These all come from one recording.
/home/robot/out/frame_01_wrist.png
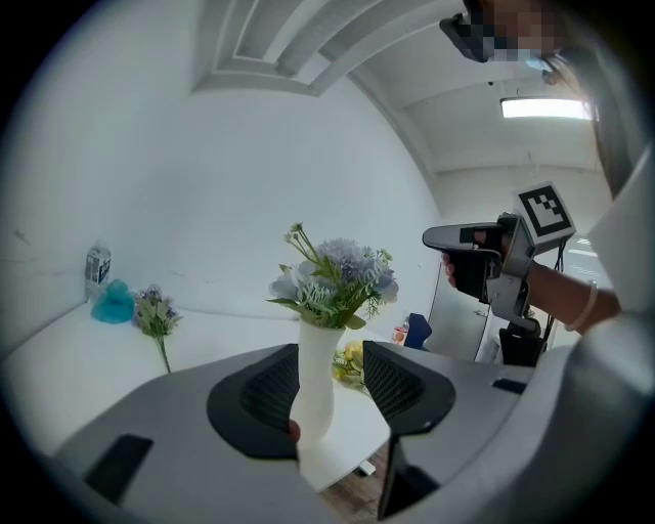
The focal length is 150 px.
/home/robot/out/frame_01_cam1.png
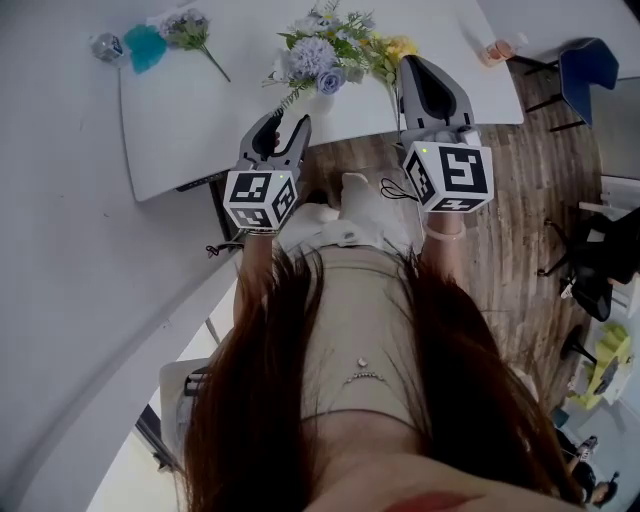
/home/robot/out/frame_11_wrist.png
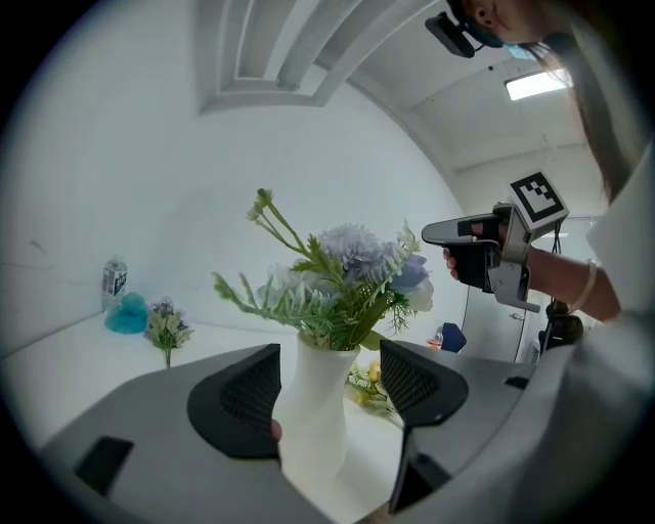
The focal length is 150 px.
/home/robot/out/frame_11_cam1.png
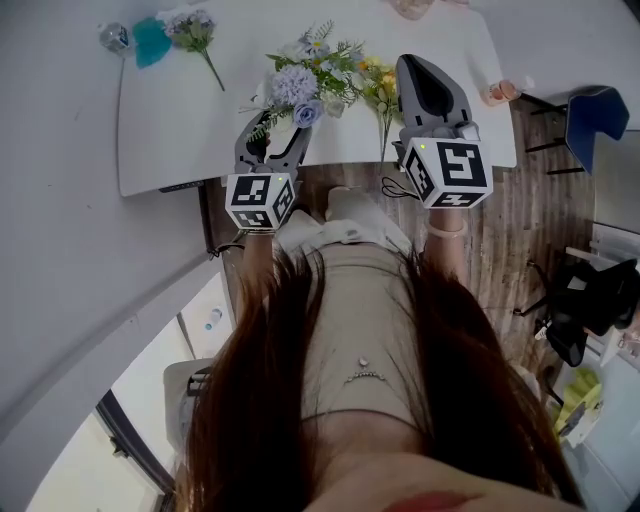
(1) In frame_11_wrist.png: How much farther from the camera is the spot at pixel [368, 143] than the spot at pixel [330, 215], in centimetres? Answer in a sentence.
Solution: My estimate is 15.2 cm.
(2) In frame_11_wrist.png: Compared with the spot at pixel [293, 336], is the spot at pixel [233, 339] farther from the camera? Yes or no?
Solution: No
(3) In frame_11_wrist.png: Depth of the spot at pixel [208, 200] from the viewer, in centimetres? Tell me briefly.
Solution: Close to 46.3 cm.
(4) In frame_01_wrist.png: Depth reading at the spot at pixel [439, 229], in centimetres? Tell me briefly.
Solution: Looks like 18.2 cm.
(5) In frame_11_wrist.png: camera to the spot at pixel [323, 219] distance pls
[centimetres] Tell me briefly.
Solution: Maybe 70.8 cm.
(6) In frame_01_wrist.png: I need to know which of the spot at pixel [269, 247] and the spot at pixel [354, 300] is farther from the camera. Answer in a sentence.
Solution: The spot at pixel [269, 247] is further away.
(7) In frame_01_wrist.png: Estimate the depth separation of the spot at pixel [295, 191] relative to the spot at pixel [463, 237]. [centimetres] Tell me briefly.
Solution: Approximately 51.5 cm.
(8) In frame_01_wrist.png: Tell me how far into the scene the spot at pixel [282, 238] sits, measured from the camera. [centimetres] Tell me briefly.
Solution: About 66.1 cm.
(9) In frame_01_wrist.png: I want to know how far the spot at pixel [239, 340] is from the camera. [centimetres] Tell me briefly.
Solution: Maybe 40.3 cm.
